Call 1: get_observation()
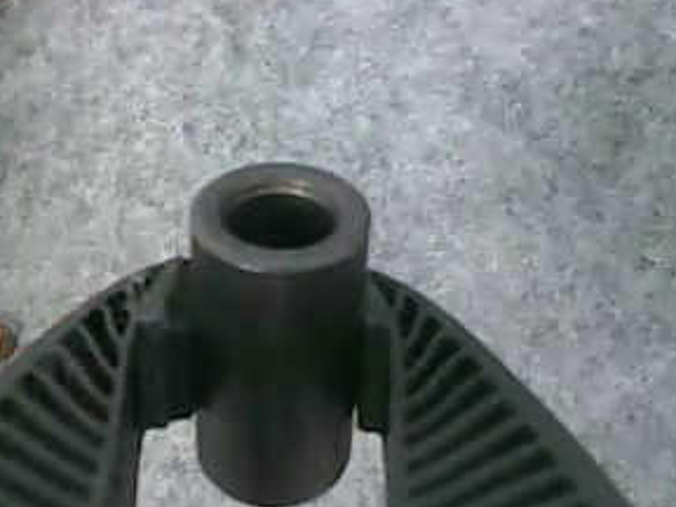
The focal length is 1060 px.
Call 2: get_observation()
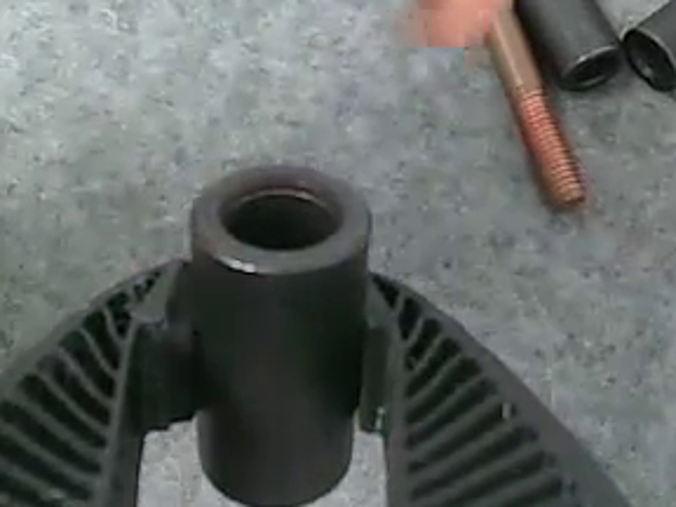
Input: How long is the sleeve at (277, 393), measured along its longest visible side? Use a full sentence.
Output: The estimated length of the sleeve at (277, 393) is 4.1cm.
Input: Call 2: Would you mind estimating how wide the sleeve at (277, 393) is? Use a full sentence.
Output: The true width of the sleeve at (277, 393) is 2.5cm.
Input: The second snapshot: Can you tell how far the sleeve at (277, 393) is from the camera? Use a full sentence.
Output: The distance from the camera to the sleeve at (277, 393) is 11.7cm.
